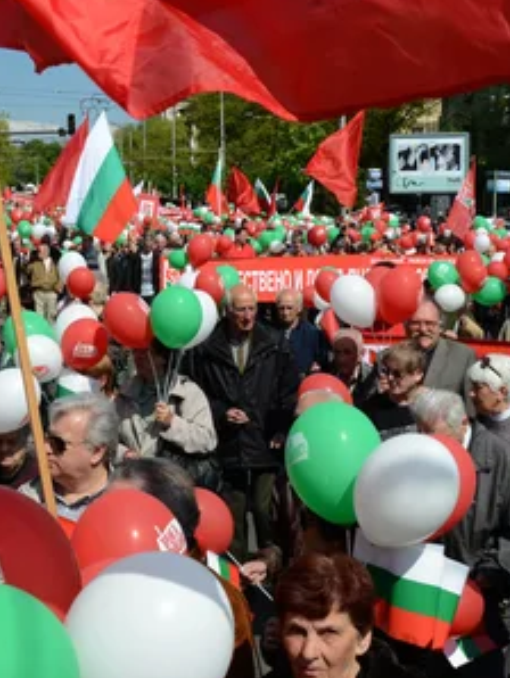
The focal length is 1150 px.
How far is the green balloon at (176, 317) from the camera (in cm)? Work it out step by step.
Edges: (175, 284), (175, 349)
Physical size ≈ 34.0 cm
Size in pixels = 349 - 284 = 65 px
Depth = focal length × physical size / size in pixels = 1150 × 34.0 / 65 = 601.5 cm
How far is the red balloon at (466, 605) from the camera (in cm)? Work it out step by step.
Edges: (474, 580), (456, 637)
Physical size ≈ 19.2 cm
Size in pixels = √((474 - 456)² + (637 - 580)²) = 60 px
Depth = focal length × physical size / size in pixels = 1150 × 19.2 / 60 = 368.0 cm
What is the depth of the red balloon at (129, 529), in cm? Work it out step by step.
Edges: (74, 551), (178, 521)
Physical size ≈ 29.2 cm
Size in pixels = √((178 - 74)² + (551 - 521)²) = 108 px
Depth = focal length × physical size / size in pixels = 1150 × 29.2 / 108 = 310.9 cm
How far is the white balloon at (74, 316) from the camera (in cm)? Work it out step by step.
Edges: (54, 331), (95, 310)
Physical size ≈ 31.2 cm
Size in pixels = √((95 - 54)² + (331 - 310)²) = 46 px
Depth = focal length × physical size / size in pixels = 1150 × 31.2 / 46 = 780.0 cm
